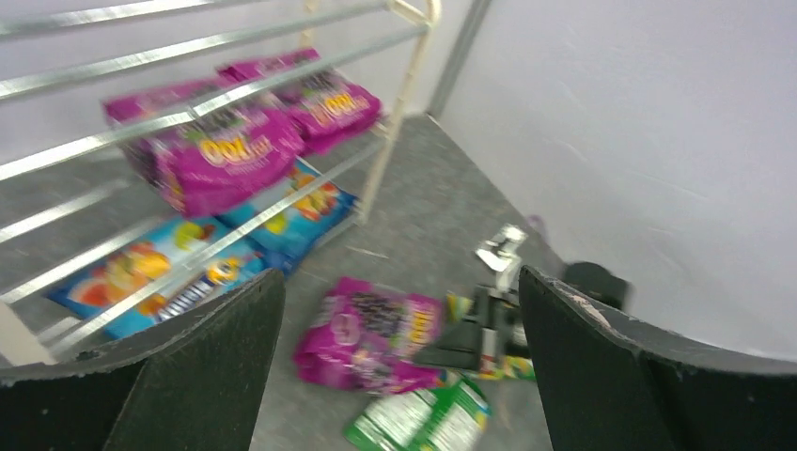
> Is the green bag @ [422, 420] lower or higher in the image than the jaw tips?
lower
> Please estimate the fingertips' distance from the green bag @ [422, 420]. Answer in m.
0.413 m
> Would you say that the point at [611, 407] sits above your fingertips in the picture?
no
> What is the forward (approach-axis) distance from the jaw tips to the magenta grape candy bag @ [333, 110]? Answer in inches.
12.9 in
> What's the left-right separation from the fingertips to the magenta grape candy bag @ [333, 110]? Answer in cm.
8.0 cm to the left
